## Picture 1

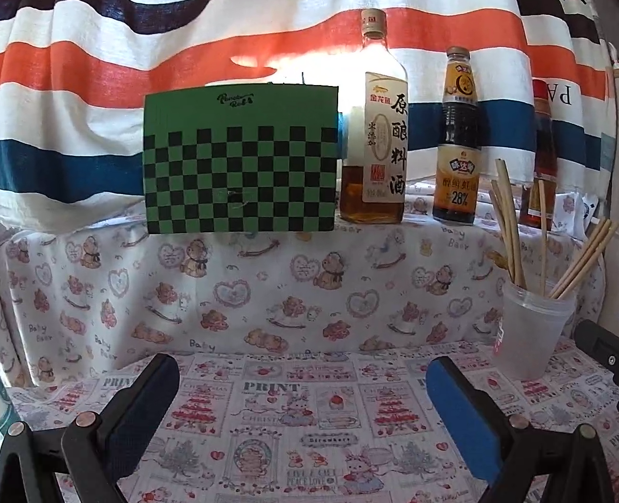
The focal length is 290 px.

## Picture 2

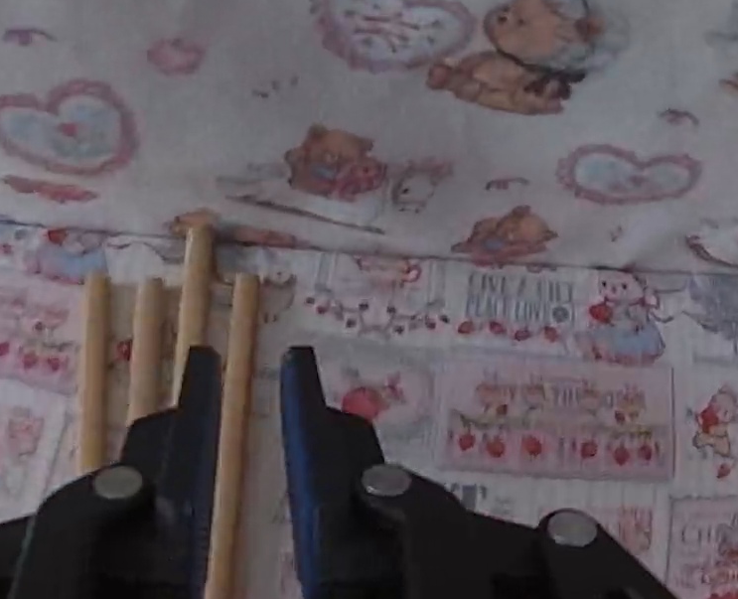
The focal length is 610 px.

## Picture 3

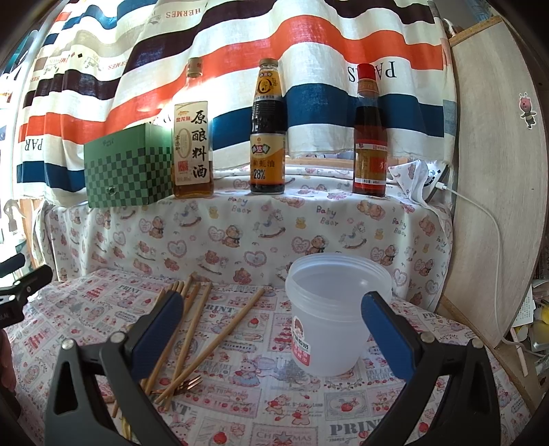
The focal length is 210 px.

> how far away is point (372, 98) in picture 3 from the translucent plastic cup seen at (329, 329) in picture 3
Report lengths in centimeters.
36.0 centimetres
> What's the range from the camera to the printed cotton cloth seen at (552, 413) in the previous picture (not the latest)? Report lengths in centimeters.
16.5 centimetres
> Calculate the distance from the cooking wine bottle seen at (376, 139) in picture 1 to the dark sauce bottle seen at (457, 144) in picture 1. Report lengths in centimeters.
12.2 centimetres
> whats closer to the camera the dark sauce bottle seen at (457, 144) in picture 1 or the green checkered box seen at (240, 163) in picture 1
the green checkered box
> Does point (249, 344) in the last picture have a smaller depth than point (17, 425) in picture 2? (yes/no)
no
